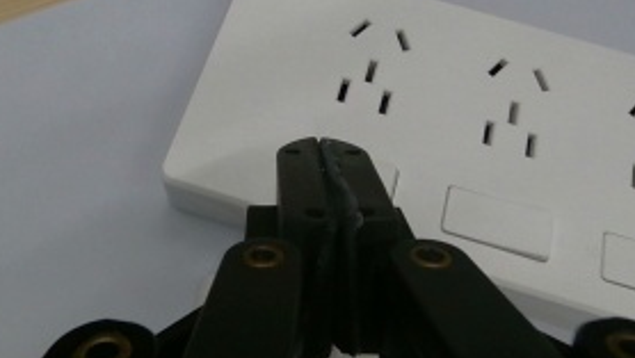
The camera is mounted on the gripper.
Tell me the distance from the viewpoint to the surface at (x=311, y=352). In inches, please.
3.2 inches.
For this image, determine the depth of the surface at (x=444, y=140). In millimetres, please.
146 millimetres.
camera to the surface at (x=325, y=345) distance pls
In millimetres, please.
84 millimetres.
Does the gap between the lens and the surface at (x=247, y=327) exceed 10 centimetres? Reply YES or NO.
NO.
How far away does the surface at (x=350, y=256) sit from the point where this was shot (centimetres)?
8.1 centimetres.
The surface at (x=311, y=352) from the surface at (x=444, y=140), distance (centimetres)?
8.4 centimetres.
